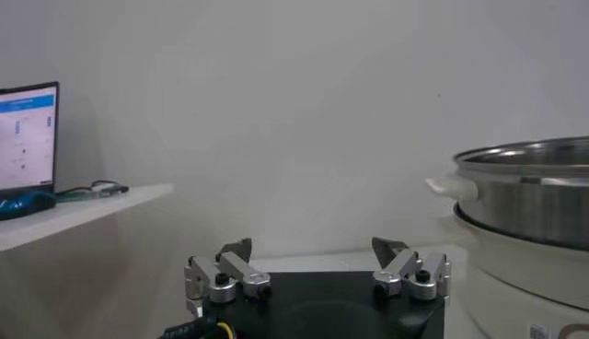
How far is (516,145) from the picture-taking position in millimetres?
452

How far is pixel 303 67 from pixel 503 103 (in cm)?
42.6

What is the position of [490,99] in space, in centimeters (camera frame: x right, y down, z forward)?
(40.1, -15.0, 62.3)

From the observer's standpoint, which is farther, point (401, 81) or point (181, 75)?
point (181, 75)

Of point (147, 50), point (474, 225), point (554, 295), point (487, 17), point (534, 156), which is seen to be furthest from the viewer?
point (147, 50)

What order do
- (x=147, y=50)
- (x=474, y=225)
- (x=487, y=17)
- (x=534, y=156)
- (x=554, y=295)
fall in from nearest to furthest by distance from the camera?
(x=554, y=295)
(x=474, y=225)
(x=534, y=156)
(x=487, y=17)
(x=147, y=50)

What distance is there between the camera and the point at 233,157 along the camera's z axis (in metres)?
0.697

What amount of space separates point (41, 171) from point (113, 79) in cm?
25.1

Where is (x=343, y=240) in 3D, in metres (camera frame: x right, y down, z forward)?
(0.107, 0.158, 0.698)

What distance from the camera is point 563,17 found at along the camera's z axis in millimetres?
590

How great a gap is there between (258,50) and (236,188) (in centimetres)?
31.3

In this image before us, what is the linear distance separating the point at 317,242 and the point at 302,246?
3.8 centimetres

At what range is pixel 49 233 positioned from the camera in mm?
348

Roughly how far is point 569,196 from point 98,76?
2.842 feet

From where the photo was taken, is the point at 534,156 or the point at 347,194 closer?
the point at 534,156

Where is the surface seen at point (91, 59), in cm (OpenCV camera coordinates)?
(-48.4, -26.5, 70.2)

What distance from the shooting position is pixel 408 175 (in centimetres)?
66.3

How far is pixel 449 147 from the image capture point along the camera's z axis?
645 millimetres

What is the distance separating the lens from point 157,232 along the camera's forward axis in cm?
74.1

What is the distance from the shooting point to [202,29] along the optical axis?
0.666 m

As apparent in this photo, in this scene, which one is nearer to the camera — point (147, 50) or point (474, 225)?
point (474, 225)

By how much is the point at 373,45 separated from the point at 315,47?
12.2 cm

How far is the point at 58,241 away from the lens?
2.523 ft
